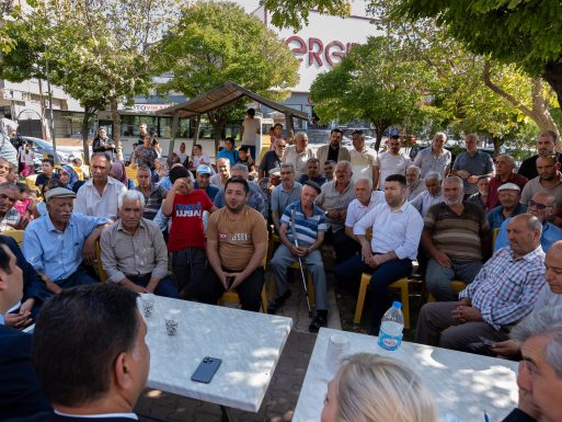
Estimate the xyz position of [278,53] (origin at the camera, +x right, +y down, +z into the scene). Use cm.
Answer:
(-17, -899, 2339)

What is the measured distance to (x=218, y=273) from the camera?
423 cm

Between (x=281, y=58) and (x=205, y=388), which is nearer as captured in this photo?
(x=205, y=388)

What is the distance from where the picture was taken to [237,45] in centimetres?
2218

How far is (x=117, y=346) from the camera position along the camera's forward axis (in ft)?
3.99

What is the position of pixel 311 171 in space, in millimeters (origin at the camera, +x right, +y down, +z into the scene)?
(476, -628, 6556)

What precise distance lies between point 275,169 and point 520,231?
16.5 feet

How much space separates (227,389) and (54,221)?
2704 millimetres

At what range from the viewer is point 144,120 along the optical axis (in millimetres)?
21289

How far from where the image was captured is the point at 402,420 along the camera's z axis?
114cm

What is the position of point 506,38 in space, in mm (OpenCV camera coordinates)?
(2138, -1637, 4042)

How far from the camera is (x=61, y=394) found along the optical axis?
1.13 m

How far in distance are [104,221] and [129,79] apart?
1161cm

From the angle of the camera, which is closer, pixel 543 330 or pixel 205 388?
pixel 543 330

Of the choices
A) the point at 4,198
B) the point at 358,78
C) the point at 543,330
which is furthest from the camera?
the point at 358,78

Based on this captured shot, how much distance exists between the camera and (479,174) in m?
6.88

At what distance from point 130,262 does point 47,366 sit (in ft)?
9.89

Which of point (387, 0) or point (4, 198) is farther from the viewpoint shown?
point (387, 0)

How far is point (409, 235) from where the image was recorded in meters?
4.52

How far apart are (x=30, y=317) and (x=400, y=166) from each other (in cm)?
637

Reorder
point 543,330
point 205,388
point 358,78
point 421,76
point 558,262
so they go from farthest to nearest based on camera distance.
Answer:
1. point 358,78
2. point 421,76
3. point 558,262
4. point 205,388
5. point 543,330

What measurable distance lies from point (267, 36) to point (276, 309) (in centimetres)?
2199

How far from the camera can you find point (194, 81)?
20.9 metres
